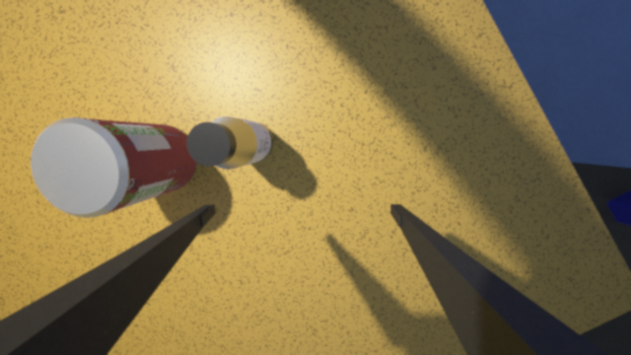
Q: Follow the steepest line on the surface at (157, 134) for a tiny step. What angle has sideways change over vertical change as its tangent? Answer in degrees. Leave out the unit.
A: 0
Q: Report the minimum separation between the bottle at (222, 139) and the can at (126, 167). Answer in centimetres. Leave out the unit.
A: 4.4
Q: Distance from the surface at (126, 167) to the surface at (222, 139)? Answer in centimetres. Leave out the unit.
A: 7.7
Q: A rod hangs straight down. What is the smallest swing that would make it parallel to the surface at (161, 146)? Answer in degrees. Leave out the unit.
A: 0
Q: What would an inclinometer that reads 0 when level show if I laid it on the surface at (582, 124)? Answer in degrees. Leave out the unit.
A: 90
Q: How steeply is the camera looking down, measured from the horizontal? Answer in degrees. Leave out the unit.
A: 81
